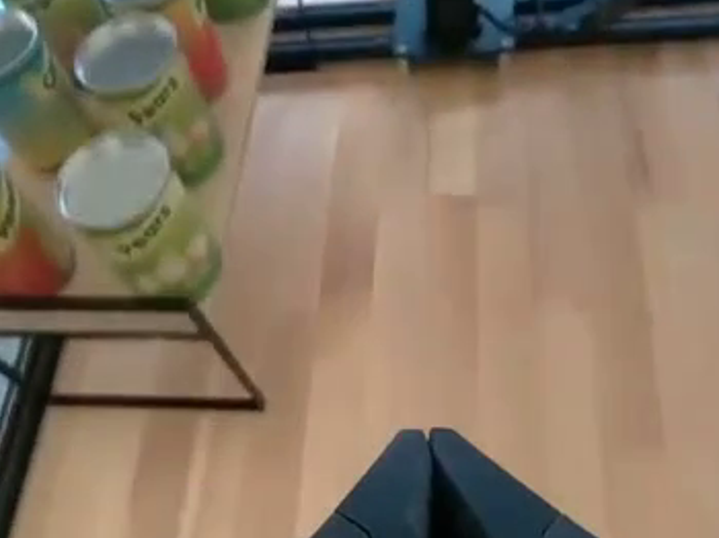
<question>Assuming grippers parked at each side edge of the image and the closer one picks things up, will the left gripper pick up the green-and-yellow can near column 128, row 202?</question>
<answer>Yes</answer>
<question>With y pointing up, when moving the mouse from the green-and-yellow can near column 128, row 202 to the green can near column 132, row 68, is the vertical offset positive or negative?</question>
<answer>Positive</answer>
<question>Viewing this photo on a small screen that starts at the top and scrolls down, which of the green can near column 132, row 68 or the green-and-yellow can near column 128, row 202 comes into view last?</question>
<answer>The green-and-yellow can</answer>
